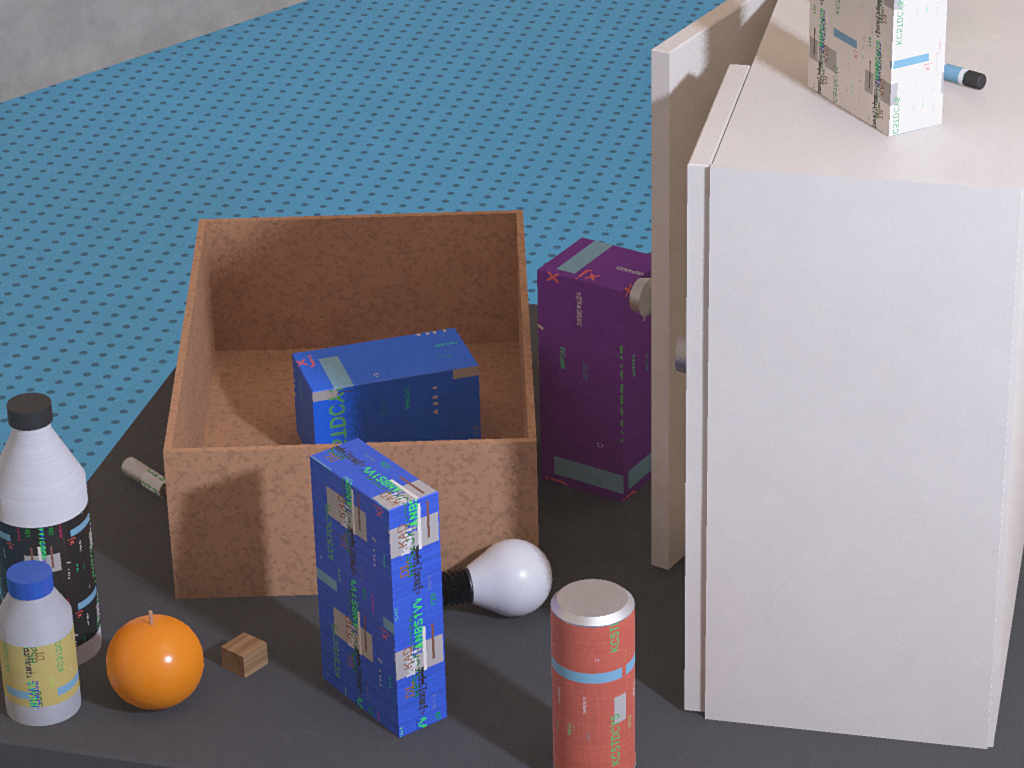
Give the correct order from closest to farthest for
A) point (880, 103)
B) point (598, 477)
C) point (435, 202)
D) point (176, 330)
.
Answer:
point (880, 103) → point (598, 477) → point (176, 330) → point (435, 202)

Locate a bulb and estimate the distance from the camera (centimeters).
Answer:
(501, 579), 217.4 centimeters

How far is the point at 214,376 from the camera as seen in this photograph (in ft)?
8.29

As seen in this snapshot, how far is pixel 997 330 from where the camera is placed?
190.8cm

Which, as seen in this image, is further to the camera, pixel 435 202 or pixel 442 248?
pixel 435 202

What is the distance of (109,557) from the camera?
2.29 m

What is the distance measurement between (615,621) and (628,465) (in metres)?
0.39

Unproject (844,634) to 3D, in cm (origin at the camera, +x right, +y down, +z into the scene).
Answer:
(21.6, 16.3, 203.4)

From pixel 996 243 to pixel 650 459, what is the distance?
0.53 metres

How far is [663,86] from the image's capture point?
2.08 m

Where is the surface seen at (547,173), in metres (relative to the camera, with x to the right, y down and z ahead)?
(0.056, -0.329, 4.899)

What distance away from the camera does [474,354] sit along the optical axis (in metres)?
2.55

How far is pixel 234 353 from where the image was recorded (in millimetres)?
2560

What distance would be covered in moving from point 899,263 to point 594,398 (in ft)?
1.49

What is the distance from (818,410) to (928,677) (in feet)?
0.67

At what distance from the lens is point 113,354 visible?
4393mm

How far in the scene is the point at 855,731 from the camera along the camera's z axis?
6.785 ft

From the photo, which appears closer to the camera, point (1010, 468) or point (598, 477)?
point (1010, 468)
